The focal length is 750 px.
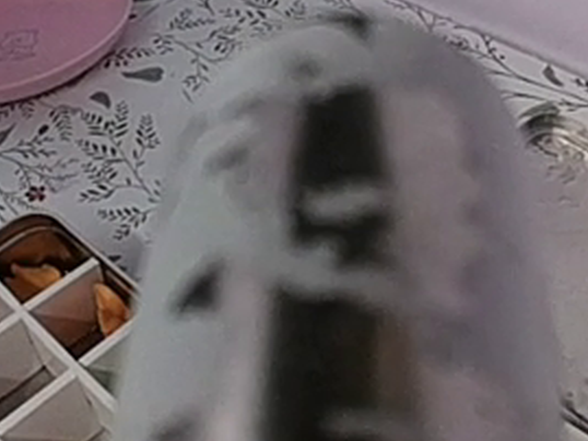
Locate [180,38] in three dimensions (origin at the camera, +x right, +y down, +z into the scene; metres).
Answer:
(-0.088, -0.140, 0.559)

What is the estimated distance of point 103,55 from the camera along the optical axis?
1.778ft

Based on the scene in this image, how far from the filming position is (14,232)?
351 mm

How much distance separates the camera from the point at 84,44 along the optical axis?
1.785ft

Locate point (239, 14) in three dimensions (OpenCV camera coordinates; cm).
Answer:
(-4.5, -16.6, 58.3)

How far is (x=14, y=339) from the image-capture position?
314mm

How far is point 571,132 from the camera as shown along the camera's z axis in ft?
1.512

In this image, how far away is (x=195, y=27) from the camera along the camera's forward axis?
1.874 ft

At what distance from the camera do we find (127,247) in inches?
16.15

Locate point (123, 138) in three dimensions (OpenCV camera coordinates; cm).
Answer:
(-11.2, -5.3, 47.6)

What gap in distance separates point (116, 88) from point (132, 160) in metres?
0.082

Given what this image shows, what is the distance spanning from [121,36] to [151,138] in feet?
0.443

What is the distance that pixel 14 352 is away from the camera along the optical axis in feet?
1.034

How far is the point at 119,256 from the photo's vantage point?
0.406m
